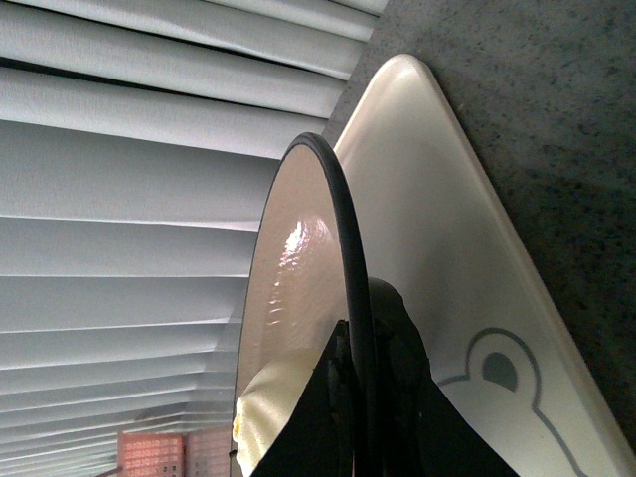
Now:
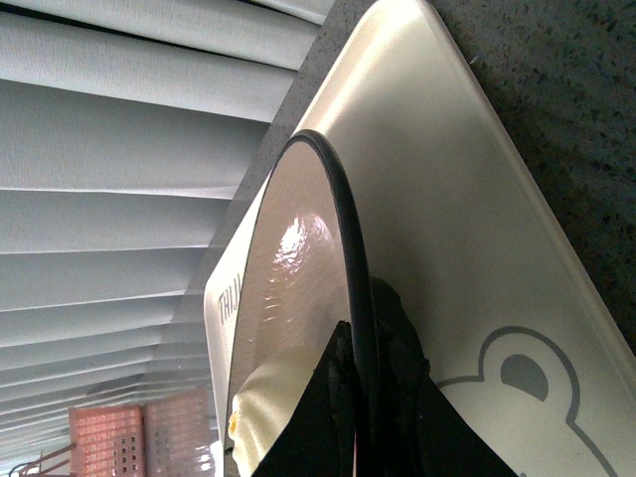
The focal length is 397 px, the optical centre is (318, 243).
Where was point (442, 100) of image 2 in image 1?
[434, 141]
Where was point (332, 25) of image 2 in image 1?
[355, 81]
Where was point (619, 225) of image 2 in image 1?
[566, 237]
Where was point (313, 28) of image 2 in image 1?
[340, 83]
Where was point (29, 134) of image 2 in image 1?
[106, 175]
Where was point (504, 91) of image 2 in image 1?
[482, 132]
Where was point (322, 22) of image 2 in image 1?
[346, 78]
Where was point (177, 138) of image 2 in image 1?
[225, 178]
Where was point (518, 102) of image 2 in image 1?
[492, 141]
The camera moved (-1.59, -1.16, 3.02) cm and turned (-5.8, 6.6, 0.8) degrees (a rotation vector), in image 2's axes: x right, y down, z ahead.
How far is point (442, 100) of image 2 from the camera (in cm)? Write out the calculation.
Same point in image 1: (434, 141)
Lens distortion: small
Without the rotation = (434, 141) rotated by (5.8, -6.6, -0.8) degrees = (387, 99)
Parallax in x = 387 − 442 = -55 px
Pixels from centre = 387 − 318 = 69 px
Depth = (focal length × move right − pixels from centre × move ahead) / parallax = (397 × (-1.59) − 69 × 3.02) / (-55) = (-631.23 − 208.38) / (-55) = -839.61 / (-55) = 15.3 cm
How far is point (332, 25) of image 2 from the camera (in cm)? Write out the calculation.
Same point in image 1: (355, 81)
Lens distortion: small
Without the rotation = (355, 81) rotated by (5.8, -6.6, -0.8) degrees = (307, 32)
Parallax in x = 307 − 332 = -25 px
Pixels from centre = 307 − 318 = -11 px
Depth = (focal length × move right − pixels from centre × move ahead) / parallax = (397 × (-1.59) − (-11) × 3.02) / (-25) = (-631.23 − (-33.22)) / (-25) = -598.01 / (-25) = 23.9 cm
